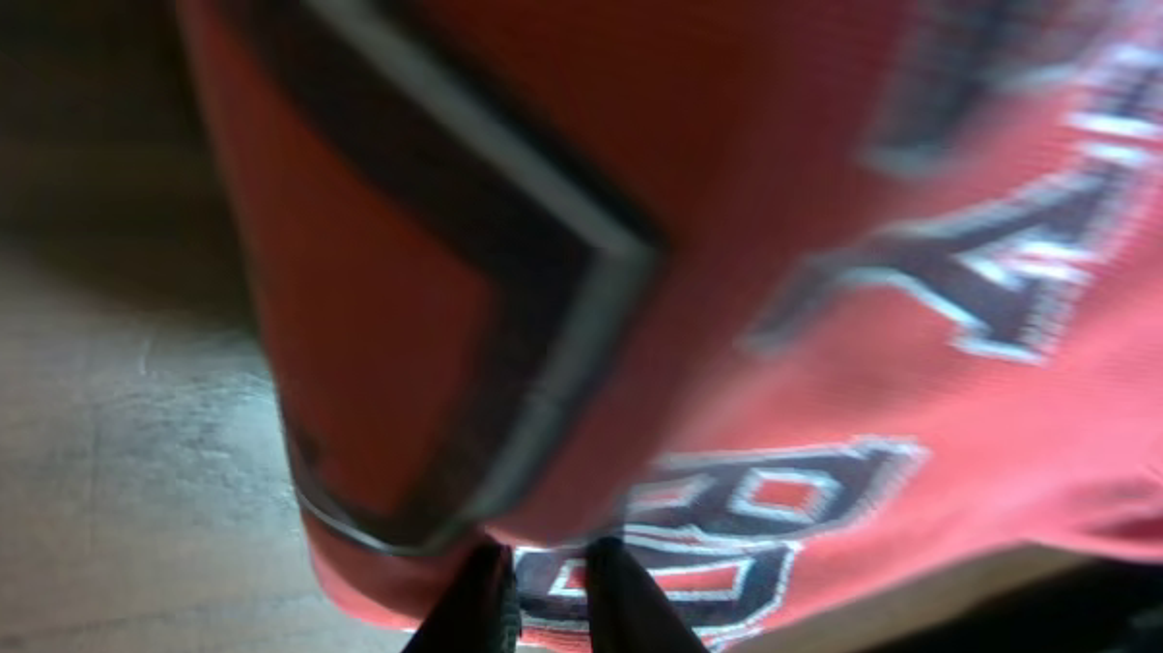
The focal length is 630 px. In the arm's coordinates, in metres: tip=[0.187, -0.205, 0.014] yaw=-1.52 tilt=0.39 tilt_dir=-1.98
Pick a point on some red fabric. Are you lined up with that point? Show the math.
Red fabric: pixel (725, 99)
Spot straight below the gripper: (528, 528)
Error right in the picture ≈ 0.026 m
Error up in the picture ≈ 0.064 m
Picture right, in the arm's axes = (cos(yaw), sin(yaw)) = (cos(-1.52), sin(-1.52)) = (0.051, -0.999)
Picture up, in the arm's axes = (-sin(yaw), cos(yaw)) = (0.999, 0.051)
Move = error right * picture right + error up * picture up = 0.026 * (0.051, -0.999) + 0.064 * (0.999, 0.051) = (0.065, -0.023) m
New position = tip + move = (0.187, -0.205) + (0.065, -0.023) = (0.252, -0.228) m
Distance to move = sqrt(0.065^2 + (-0.023)^2) = 0.069 m
Lined up (within 0.02 m)? 0.069 >= 0.02, so no
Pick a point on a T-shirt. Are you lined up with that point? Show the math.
T-shirt: pixel (708, 259)
Spot straight below the gripper: (528, 528)
Error right in the picture ≈ 0.028 m
Error up in the picture ≈ 0.042 m
Picture right, in the arm's axes = (cos(yaw), sin(yaw)) = (cos(-1.52), sin(-1.52)) = (0.051, -0.999)
Picture up, in the arm's axes = (-sin(yaw), cos(yaw)) = (0.999, 0.051)
Move = error right * picture right + error up * picture up = 0.028 * (0.051, -0.999) + 0.042 * (0.999, 0.051) = (0.043, -0.026) m
New position = tip + move = (0.187, -0.205) + (0.043, -0.026) = (0.230, -0.231) m
Distance to move = sqrt(0.043^2 + (-0.026)^2) = 0.050 m
Lined up (within 0.02 m)? 0.050 >= 0.02, so no
